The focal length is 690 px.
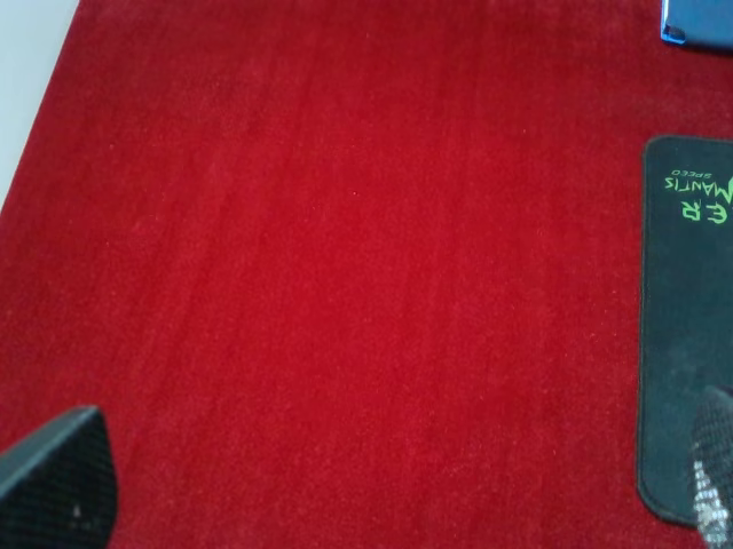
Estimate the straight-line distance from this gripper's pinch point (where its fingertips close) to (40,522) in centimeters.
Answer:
5.7

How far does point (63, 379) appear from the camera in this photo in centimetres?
37.2

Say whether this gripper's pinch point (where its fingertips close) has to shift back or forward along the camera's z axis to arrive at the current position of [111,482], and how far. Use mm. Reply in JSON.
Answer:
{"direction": "back", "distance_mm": 25}

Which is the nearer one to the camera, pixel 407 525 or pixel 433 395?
pixel 407 525

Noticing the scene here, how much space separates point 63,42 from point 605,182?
392 mm

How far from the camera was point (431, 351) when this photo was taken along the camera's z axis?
37.7 centimetres

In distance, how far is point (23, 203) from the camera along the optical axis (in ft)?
1.427

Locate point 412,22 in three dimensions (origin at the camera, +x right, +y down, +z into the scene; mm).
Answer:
(29, -190, 517)

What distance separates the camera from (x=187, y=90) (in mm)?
484

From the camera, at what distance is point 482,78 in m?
0.484

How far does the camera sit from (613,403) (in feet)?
1.178

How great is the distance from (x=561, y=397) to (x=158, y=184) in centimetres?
27.5

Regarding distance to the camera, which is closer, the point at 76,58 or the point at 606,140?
the point at 606,140

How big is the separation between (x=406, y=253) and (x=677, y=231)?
0.523ft

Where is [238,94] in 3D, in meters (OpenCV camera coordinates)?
(-0.093, -0.127, 0.482)

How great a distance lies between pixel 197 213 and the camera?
429 mm

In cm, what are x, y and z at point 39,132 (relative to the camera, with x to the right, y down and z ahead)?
(-22.1, -9.7, 46.5)

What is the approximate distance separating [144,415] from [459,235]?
203 mm

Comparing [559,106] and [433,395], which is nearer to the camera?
[433,395]

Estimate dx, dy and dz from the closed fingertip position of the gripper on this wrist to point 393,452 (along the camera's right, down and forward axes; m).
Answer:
(0.007, 0.057, 0.225)

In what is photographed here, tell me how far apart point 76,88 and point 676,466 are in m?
0.486

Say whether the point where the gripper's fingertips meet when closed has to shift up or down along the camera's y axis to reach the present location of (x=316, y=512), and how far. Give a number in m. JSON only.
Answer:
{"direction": "down", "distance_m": 0.082}

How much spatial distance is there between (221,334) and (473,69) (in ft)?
0.846

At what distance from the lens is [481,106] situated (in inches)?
18.52

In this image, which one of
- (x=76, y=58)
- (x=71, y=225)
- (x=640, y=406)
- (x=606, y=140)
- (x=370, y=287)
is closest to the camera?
(x=640, y=406)

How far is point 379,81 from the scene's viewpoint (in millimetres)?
485

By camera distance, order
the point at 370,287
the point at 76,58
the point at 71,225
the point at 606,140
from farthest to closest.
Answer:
1. the point at 76,58
2. the point at 606,140
3. the point at 71,225
4. the point at 370,287
